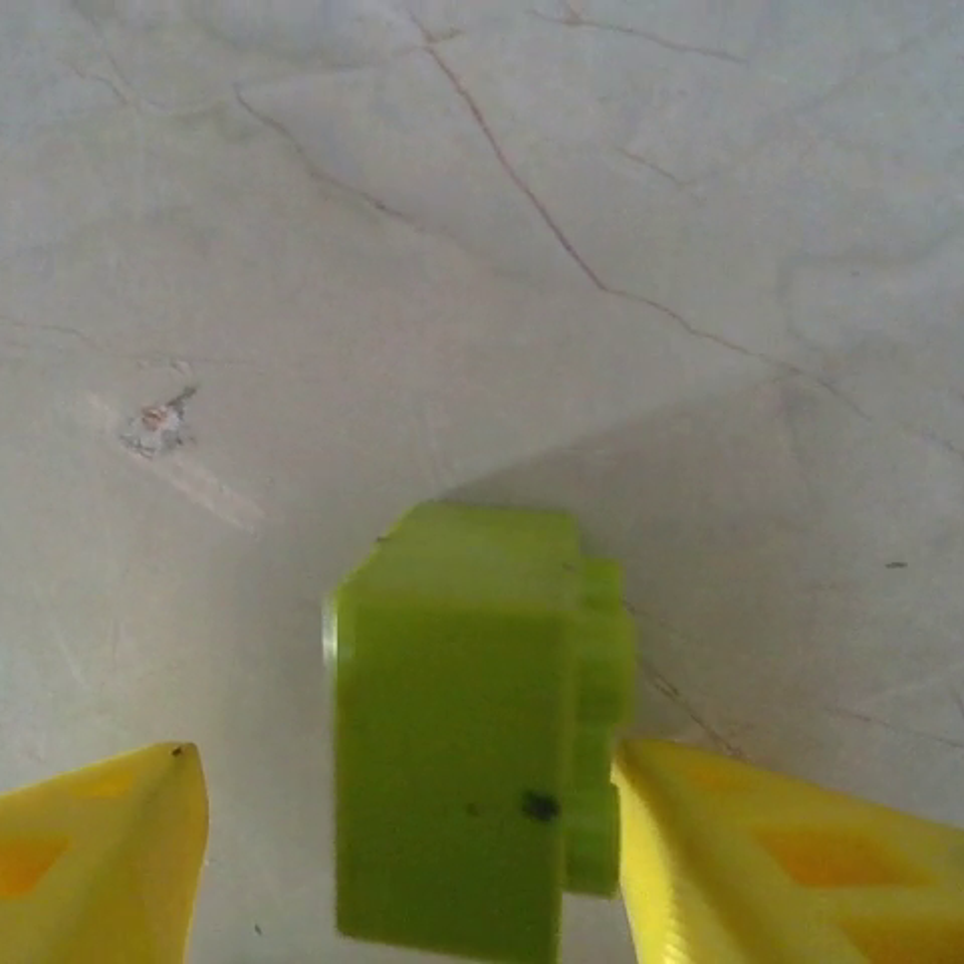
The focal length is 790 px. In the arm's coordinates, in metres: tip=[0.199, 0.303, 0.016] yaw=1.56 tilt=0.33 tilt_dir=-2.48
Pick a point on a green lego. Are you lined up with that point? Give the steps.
Green lego: pixel (462, 744)
Spot straight below the gripper: (405, 782)
Offset right in the picture ≈ 0.010 m
Offset up in the picture ≈ 0.020 m
Picture right, in the arm's axes = (cos(yaw), sin(yaw)) = (cos(1.56), sin(1.56)) = (0.011, 1.000)
Picture up, in the arm's axes = (-sin(yaw), cos(yaw)) = (-1.000, 0.011)
Move = offset right × picture right + offset up × picture up = 0.010 × (0.011, 1.000) + 0.020 × (-1.000, 0.011) = (-0.020, 0.010) m
Target = tip + move = (0.199, 0.303) + (-0.020, 0.010) = (0.179, 0.313) m
Distance to move = √((-0.020)² + 0.010²) = 0.022 m
Lined up (within 0.02 m)? 0.022 ≥ 0.02, so no
